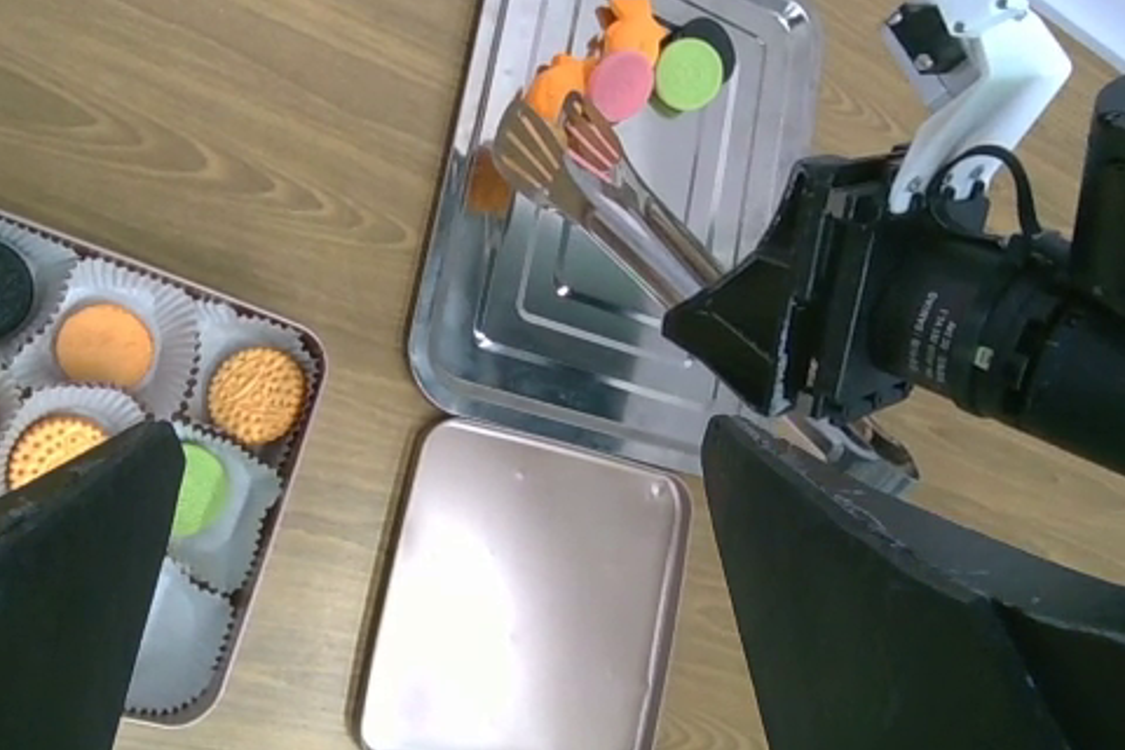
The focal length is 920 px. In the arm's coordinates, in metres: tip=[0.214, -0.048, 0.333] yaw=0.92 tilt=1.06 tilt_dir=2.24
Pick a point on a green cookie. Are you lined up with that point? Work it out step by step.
Green cookie: at (202, 486)
Spot straight below the gripper: (176, 442)
Error right in the picture ≈ 0.012 m
Error up in the picture ≈ -0.021 m
Picture right, in the arm's axes = (cos(yaw), sin(yaw)) = (cos(0.92), sin(0.92)) = (0.606, 0.796)
Picture up, in the arm's axes = (-sin(yaw), cos(yaw)) = (-0.796, 0.606)
Move = error right · picture right + error up · picture up = 0.012 · (0.606, 0.796) + (-0.021) · (-0.796, 0.606) = (0.024, -0.003) m
Goal = tip + move = (0.214, -0.048) + (0.024, -0.003) = (0.238, -0.051) m
Length of the move = √(0.024² + (-0.003)²) = 0.024 m
Lined up (within 0.02 m)? 0.024 ≥ 0.02, so no
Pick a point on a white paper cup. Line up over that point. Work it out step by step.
White paper cup: at (188, 626)
Spot straight below the gripper: (176, 442)
Error right in the picture ≈ 0.006 m
Error up in the picture ≈ -0.085 m
Picture right, in the arm's axes = (cos(yaw), sin(yaw)) = (cos(0.92), sin(0.92)) = (0.606, 0.796)
Picture up, in the arm's axes = (-sin(yaw), cos(yaw)) = (-0.796, 0.606)
Move = error right · picture right + error up · picture up = 0.006 · (0.606, 0.796) + (-0.085) · (-0.796, 0.606) = (0.071, -0.047) m
Goal = tip + move = (0.214, -0.048) + (0.071, -0.047) = (0.285, -0.095) m
Length of the move = √(0.071² + (-0.047)²) = 0.085 m
Already lined up (within 0.02 m)? 0.085 ≥ 0.02, so no
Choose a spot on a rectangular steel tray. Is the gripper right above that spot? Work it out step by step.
Rectangular steel tray: at (537, 336)
Spot straight below the gripper: (176, 442)
Error right in the picture ≈ 0.204 m
Error up in the picture ≈ 0.060 m
Picture right, in the arm's axes = (cos(yaw), sin(yaw)) = (cos(0.92), sin(0.92)) = (0.606, 0.796)
Picture up, in the arm's axes = (-sin(yaw), cos(yaw)) = (-0.796, 0.606)
Move = error right · picture right + error up · picture up = 0.204 · (0.606, 0.796) + 0.060 · (-0.796, 0.606) = (0.076, 0.199) m
Goal = tip + move = (0.214, -0.048) + (0.076, 0.199) = (0.290, 0.151) m
Length of the move = √(0.076² + 0.199²) = 0.213 m
Lined up (within 0.02 m)? 0.213 ≥ 0.02, so no
